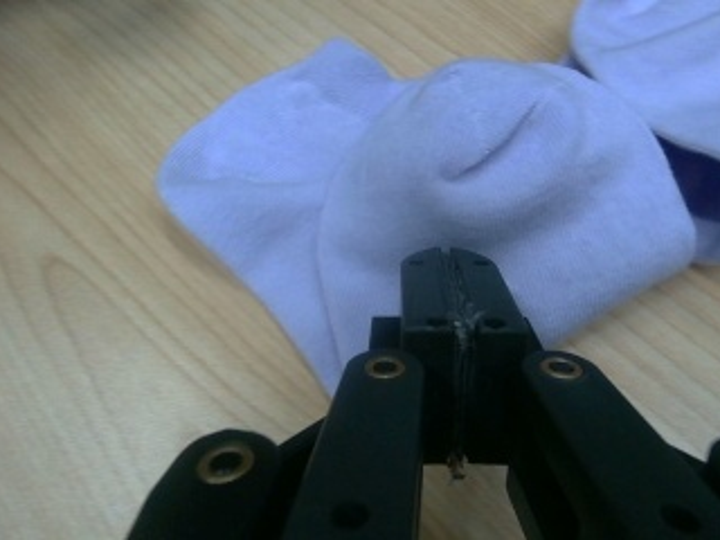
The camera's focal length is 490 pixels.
which nearer the spot at pixel (496, 214) vs the spot at pixel (214, 84):
spot at pixel (496, 214)
the spot at pixel (282, 424) depth value (m):
0.11
the spot at pixel (541, 156) depth estimate (m):
0.09
the spot at pixel (318, 403) observed depth (m):
0.11
camera-to-spot at pixel (111, 518) distance (m):
0.10
estimated 3D distance, the spot at pixel (214, 84) to the spot at pixel (318, 403) (m):
0.10
